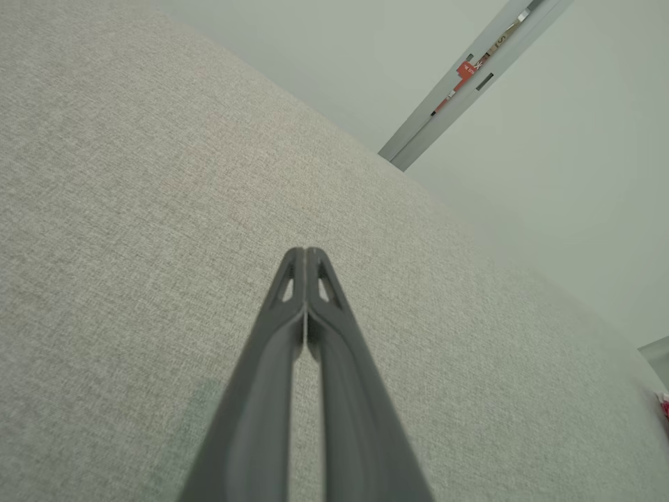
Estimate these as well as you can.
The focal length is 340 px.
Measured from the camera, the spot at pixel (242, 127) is 0.268 meters away.
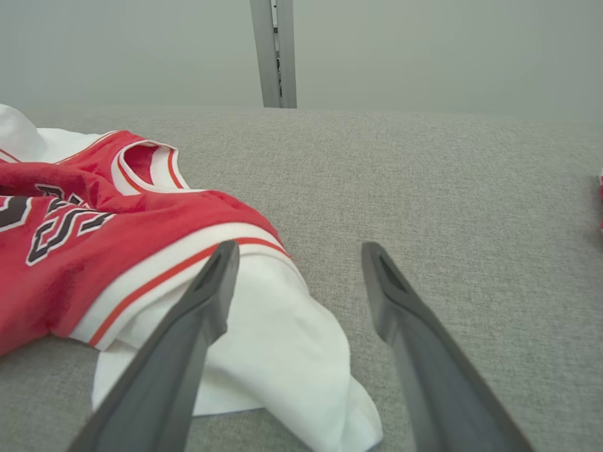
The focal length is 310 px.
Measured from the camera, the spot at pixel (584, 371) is 0.138 meters away.
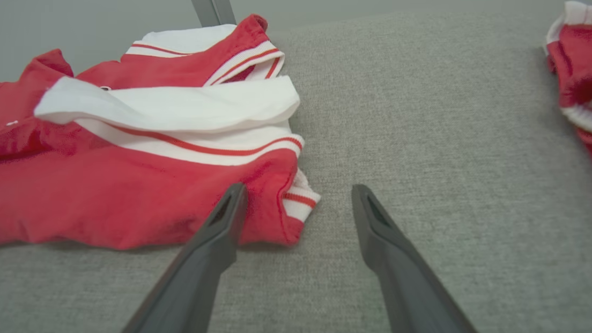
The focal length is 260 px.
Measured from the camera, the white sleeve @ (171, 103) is 0.139 meters away.
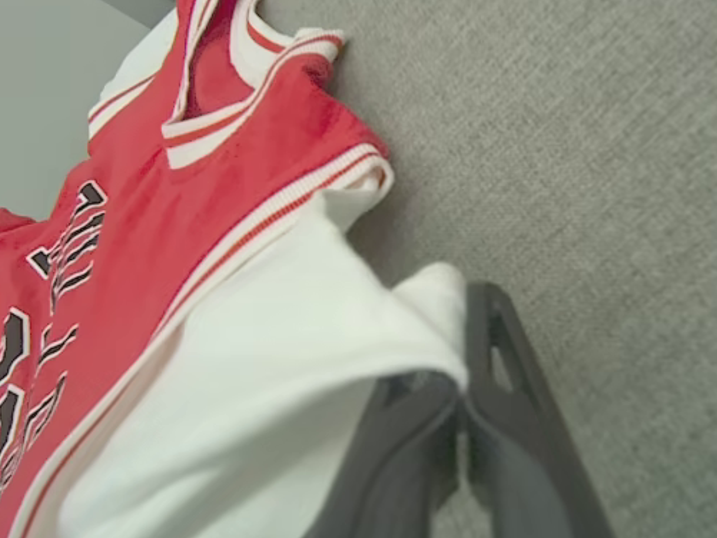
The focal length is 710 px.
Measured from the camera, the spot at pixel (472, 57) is 0.166 meters away.
